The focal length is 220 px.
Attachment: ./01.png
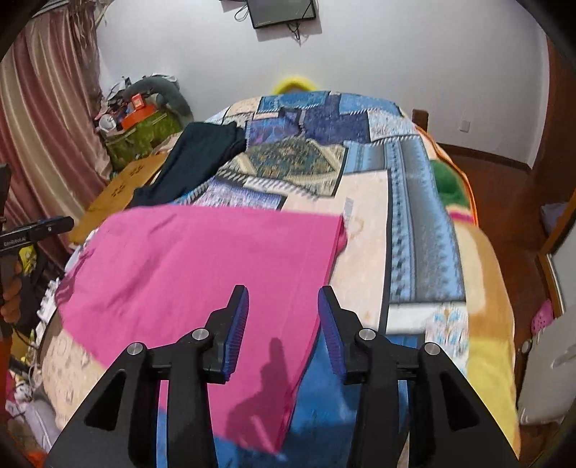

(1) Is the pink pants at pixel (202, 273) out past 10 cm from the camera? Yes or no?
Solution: Yes.
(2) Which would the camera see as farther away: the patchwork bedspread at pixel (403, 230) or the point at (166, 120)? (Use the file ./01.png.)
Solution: point at (166, 120)
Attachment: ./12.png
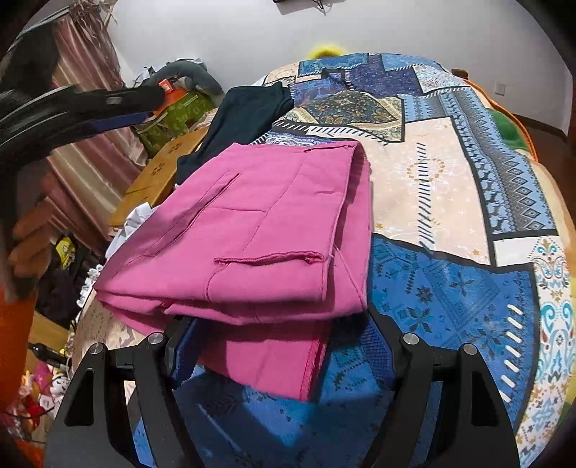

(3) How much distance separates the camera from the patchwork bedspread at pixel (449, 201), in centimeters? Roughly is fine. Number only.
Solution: 18
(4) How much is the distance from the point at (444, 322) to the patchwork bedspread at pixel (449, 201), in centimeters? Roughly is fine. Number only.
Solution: 13
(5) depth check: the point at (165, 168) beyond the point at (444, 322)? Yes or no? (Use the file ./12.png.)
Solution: Yes.
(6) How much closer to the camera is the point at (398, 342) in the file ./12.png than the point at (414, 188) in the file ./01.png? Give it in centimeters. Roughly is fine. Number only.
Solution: 24
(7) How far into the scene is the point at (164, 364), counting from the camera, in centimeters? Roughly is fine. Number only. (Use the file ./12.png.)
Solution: 6
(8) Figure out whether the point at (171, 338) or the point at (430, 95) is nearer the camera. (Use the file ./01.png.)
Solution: point at (171, 338)
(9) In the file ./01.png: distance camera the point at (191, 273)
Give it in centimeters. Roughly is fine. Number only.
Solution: 21
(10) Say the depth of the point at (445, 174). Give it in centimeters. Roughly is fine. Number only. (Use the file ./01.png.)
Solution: 30
